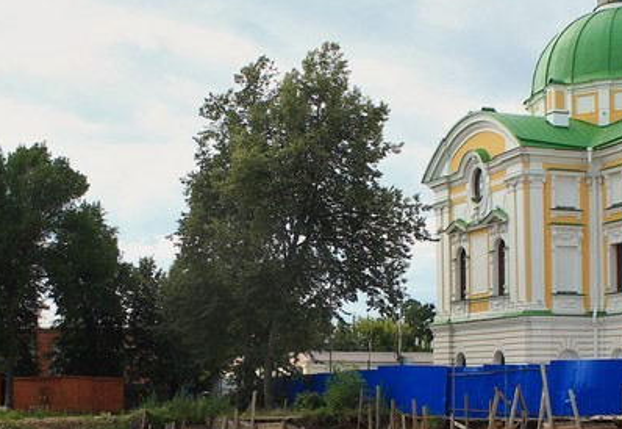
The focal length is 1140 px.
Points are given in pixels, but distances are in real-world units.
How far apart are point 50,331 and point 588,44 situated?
3200 cm

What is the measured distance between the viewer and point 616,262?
137ft

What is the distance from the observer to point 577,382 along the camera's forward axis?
26.9 metres

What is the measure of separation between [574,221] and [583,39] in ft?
27.8

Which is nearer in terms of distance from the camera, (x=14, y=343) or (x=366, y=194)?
(x=366, y=194)

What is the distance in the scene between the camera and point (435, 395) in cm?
3259

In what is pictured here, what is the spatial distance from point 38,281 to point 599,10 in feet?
87.3

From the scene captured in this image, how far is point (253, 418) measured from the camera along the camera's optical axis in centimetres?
3453

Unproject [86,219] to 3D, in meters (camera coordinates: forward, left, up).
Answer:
(49.90, 9.77, -0.25)

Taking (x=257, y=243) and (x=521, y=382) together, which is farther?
(x=257, y=243)

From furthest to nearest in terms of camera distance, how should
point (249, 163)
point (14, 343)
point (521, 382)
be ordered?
point (14, 343) > point (249, 163) > point (521, 382)

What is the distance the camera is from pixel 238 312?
41.3 m

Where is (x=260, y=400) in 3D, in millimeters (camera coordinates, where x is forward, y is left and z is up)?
(42718, 1913, -6966)

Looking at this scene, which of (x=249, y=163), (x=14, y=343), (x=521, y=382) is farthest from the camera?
(x=14, y=343)

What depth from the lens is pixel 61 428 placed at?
35.9m

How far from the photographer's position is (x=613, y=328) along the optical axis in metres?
40.9

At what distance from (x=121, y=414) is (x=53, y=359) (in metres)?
11.8

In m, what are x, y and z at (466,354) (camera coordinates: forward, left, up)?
(44.57, -6.09, -5.47)

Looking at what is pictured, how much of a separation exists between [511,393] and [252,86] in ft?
62.9

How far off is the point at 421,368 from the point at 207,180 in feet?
46.7

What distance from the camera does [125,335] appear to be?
170 ft

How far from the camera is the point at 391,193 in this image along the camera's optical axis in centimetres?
4253

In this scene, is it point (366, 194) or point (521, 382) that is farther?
point (366, 194)
